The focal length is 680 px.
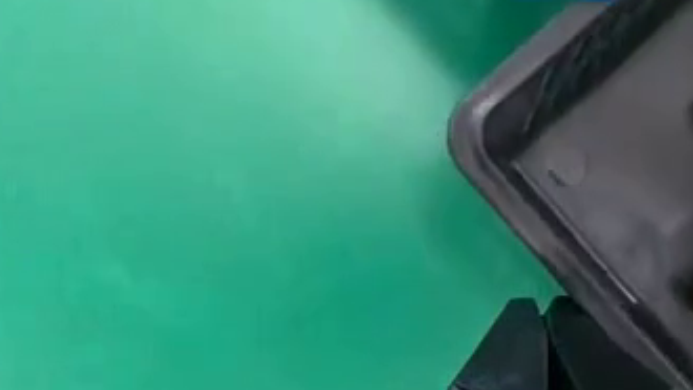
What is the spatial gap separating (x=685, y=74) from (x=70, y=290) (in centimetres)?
13.8

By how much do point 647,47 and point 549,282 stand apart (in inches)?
2.27

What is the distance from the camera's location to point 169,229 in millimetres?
146

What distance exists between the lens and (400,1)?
145 millimetres

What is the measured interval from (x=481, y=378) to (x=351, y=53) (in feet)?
0.288

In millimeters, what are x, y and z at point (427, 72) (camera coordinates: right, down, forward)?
(17, -26, 144)

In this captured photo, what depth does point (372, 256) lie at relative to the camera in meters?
0.143

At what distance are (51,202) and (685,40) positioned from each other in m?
0.139

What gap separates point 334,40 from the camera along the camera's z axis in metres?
0.145

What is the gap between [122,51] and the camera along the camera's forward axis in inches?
5.82

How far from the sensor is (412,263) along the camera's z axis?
143 mm

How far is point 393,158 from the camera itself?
0.471ft

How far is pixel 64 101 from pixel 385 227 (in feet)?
0.224

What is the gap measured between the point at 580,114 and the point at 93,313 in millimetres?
108

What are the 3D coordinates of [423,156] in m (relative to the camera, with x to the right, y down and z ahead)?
(0.017, -0.008, 0.143)

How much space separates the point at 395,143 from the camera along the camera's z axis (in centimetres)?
14.4

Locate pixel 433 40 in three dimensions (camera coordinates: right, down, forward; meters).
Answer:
(0.019, -0.033, 0.144)

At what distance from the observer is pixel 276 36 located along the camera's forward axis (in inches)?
5.76
